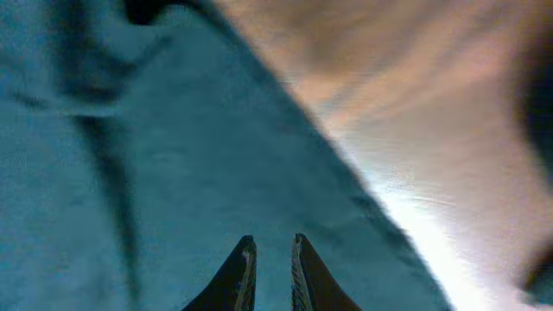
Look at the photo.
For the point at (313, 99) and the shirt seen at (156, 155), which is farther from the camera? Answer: The shirt seen at (156, 155)
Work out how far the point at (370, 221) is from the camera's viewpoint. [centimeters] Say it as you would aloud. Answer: Seventeen centimetres
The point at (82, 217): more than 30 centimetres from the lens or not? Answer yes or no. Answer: No
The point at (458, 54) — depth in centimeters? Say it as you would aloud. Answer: Fourteen centimetres
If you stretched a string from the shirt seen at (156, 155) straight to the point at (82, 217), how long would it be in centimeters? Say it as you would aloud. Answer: Nine centimetres
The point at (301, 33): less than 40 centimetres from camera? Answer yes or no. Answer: Yes
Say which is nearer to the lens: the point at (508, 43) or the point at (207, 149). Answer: The point at (508, 43)
